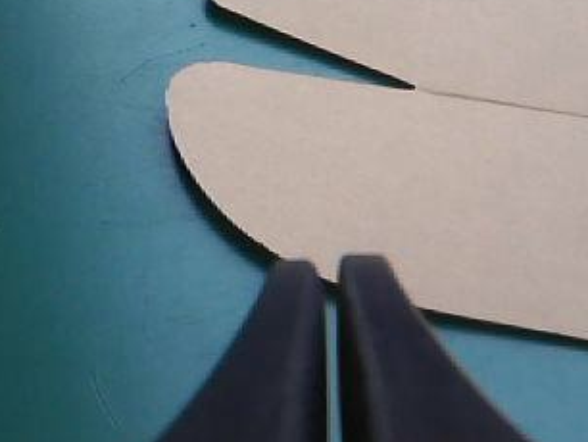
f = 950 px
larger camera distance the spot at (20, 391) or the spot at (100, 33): The spot at (100, 33).
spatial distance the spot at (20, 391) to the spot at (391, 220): 132 mm.
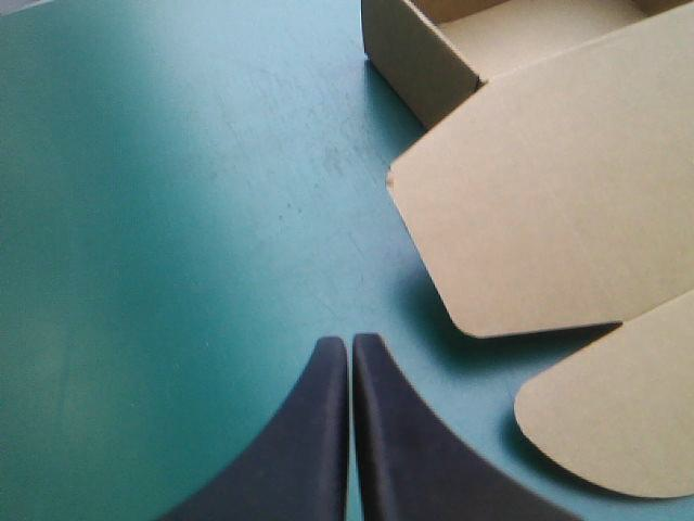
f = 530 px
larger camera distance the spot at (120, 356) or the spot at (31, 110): The spot at (31, 110).
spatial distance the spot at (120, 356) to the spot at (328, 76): 321 mm.
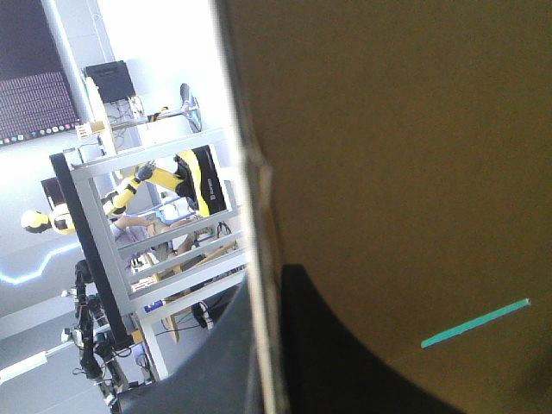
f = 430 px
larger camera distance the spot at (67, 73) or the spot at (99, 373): The spot at (67, 73).
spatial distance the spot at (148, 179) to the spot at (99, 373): 1827 mm.
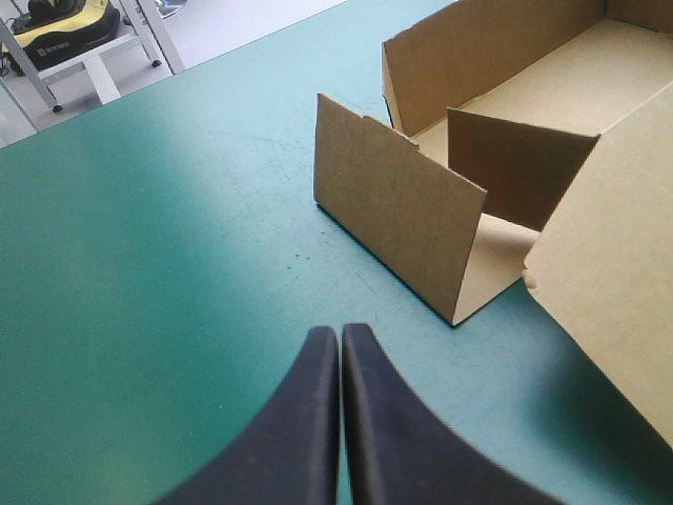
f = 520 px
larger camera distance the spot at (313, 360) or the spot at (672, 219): The spot at (672, 219).
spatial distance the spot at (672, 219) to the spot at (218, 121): 489 mm.
